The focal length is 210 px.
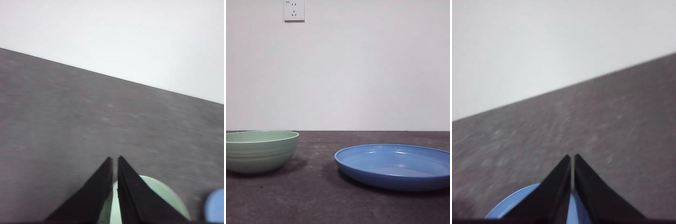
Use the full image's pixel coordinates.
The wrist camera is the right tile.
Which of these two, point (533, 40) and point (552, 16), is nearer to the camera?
point (552, 16)

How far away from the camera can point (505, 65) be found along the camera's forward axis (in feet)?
2.63

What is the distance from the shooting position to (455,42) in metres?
0.78

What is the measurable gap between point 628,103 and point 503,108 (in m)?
0.53

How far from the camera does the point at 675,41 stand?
25.62 inches

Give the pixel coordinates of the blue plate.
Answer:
(514, 205)

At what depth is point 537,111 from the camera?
72.6cm

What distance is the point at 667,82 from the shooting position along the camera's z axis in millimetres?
546

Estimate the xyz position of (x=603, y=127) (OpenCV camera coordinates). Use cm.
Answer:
(9.4, 3.7, 49.9)

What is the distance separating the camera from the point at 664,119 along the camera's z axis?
1.433 feet

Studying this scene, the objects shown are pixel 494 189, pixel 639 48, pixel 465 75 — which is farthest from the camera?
pixel 465 75

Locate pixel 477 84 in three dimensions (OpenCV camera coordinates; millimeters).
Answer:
(-352, -111, 870)

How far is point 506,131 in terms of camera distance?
2.265 ft

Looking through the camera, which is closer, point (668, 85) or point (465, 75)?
point (668, 85)

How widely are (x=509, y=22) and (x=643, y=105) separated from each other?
511mm

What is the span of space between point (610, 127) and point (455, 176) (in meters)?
0.44

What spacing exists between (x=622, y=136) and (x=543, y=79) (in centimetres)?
45.5

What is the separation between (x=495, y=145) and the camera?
0.64m
